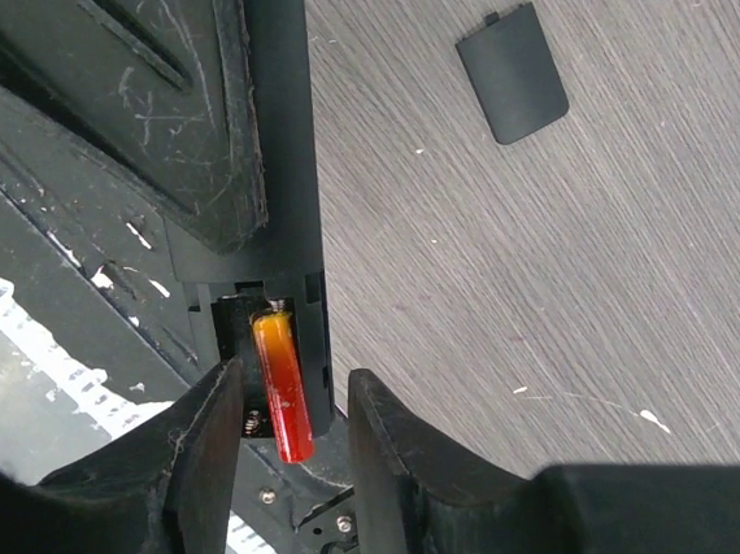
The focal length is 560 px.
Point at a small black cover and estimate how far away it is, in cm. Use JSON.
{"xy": [505, 55], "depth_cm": 26.9}
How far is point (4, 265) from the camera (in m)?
0.322
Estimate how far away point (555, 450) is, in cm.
36.1
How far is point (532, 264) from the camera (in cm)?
31.4
